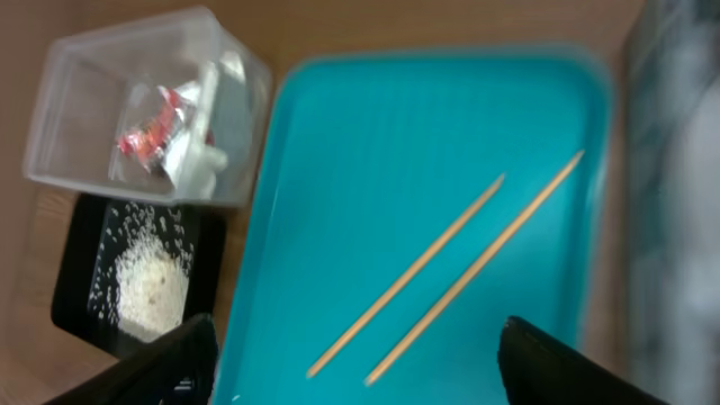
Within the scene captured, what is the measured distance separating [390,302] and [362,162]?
13.0 cm

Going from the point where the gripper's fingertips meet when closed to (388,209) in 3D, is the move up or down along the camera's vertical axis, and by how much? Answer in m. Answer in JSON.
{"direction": "up", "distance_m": 0.027}

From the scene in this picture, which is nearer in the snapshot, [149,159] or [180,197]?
[180,197]

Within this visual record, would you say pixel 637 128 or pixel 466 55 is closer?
pixel 637 128

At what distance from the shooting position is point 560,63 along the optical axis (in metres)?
0.278

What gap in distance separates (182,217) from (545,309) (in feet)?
1.335

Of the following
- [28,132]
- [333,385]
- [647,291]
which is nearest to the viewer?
[647,291]

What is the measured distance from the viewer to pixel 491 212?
0.286m

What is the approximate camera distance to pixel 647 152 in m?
0.240

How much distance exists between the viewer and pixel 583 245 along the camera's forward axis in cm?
25.1

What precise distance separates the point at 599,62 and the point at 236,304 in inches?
15.17

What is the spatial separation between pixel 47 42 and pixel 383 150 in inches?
28.03

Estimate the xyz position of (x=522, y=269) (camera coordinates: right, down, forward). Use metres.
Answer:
(0.123, 0.051, 0.269)

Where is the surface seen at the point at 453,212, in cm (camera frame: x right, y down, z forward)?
(7.9, 0.9, 29.9)

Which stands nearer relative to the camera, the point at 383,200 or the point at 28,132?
the point at 383,200

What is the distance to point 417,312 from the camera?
0.300m

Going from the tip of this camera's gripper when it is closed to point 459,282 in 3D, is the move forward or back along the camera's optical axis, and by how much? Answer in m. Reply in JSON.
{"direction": "forward", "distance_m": 0.193}

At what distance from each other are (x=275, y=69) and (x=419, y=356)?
0.341 metres

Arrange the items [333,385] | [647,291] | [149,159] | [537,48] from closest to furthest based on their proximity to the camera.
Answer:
[647,291], [537,48], [333,385], [149,159]

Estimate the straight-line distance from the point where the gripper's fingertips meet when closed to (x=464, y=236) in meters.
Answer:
0.215

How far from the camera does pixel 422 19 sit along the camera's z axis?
34.5 centimetres

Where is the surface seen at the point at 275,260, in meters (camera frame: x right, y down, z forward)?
(-0.084, 0.061, 0.377)

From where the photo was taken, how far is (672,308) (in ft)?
0.731

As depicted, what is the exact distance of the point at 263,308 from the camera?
1.225 feet

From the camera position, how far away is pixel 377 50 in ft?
1.192

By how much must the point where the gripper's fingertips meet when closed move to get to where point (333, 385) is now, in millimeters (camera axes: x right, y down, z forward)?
(-20, 129, 229)

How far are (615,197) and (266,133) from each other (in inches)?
13.10
